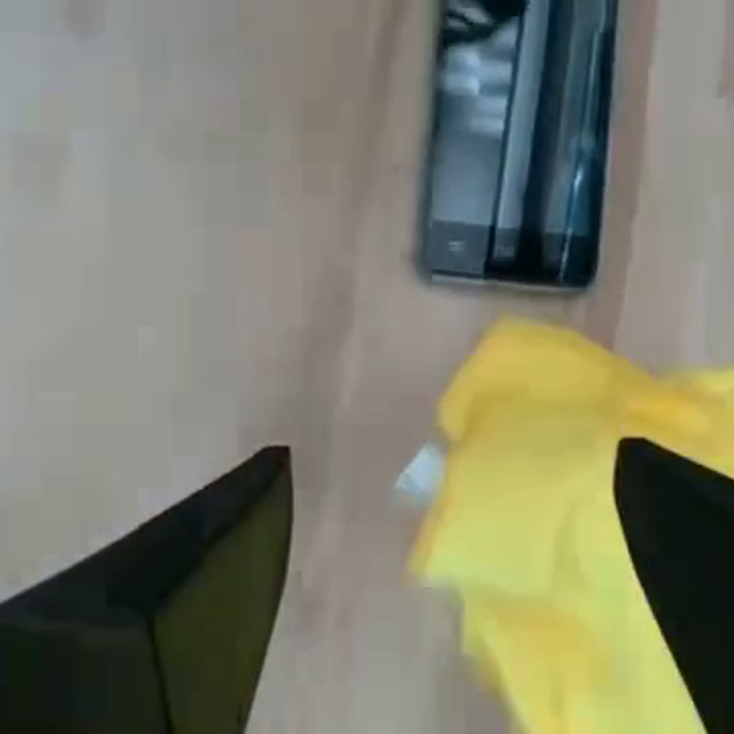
Input: Which side should I shove the yellow microfiber cloth at (529, 508) from, right or left, so it slides out of the frame across the more distant side edge?
Output: Right
Input: Would the horizontal pixel coordinate of the centre be smaller than that of the yellow microfiber cloth at (529, 508)?
Output: Yes
